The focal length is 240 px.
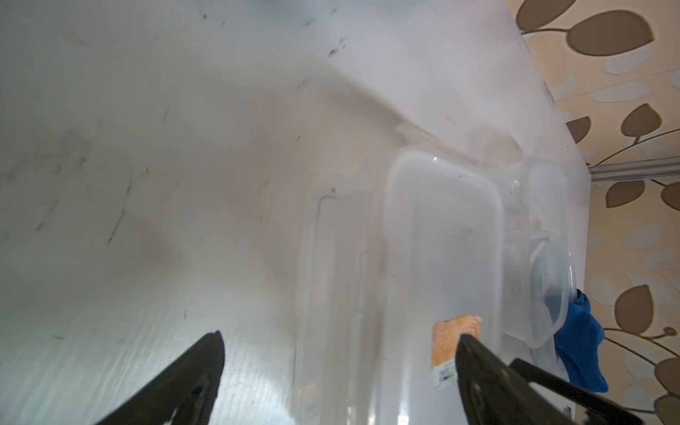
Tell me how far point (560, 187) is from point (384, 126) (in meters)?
0.500

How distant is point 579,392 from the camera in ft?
0.568

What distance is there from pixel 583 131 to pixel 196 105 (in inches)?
31.13

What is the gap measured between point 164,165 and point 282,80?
0.085m

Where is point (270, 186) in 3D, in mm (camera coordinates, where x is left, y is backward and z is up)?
(43, -149, 15)

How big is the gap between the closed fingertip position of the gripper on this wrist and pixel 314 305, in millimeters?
73

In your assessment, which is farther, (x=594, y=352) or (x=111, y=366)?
(x=594, y=352)

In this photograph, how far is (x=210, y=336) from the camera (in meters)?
0.088

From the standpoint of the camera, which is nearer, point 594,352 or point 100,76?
point 100,76

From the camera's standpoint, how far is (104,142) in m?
0.107

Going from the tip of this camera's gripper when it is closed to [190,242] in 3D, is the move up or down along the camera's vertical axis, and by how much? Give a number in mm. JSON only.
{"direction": "up", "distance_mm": 35}

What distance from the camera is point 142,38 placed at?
11.5cm

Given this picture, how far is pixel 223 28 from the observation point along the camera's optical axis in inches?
5.32

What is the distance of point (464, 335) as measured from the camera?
0.093m

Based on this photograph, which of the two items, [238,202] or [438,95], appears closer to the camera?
[238,202]

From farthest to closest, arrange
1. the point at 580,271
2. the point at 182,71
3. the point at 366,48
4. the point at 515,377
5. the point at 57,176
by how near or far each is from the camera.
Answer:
the point at 580,271
the point at 366,48
the point at 182,71
the point at 57,176
the point at 515,377

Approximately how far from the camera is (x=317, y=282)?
0.167 metres

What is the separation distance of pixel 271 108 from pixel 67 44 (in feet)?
0.289

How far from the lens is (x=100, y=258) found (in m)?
0.106

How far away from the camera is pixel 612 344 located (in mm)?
558

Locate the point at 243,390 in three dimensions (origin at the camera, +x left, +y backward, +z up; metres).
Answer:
(0.056, -0.140, -0.099)

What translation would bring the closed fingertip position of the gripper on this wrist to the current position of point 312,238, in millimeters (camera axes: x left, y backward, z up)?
(19, -70, 33)

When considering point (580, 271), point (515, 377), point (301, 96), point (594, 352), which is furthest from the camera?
point (580, 271)

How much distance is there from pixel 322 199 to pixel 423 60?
177 mm

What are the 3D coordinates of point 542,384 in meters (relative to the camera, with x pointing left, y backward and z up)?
(-0.159, -0.185, -0.126)

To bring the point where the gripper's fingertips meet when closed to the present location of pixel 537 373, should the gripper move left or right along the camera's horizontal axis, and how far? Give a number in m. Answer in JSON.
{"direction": "right", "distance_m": 0.159}

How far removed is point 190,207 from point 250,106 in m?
0.065
